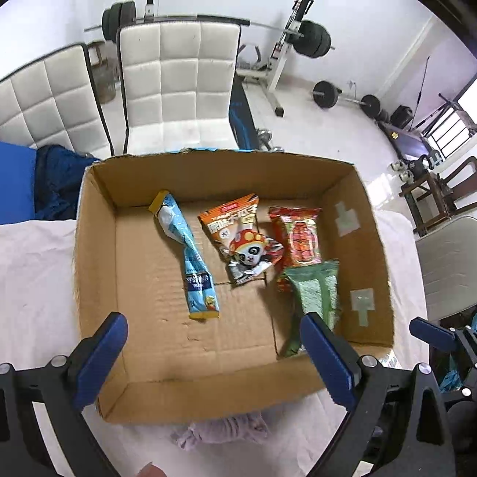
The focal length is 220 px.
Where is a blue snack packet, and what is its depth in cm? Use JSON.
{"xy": [201, 298], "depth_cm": 25.4}
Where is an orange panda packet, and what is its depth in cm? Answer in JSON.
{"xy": [248, 252], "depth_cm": 27.2}
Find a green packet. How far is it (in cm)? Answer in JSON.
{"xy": [313, 284], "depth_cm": 24.2}
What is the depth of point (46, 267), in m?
0.256
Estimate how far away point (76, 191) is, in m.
0.576
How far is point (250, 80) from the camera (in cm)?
155.8
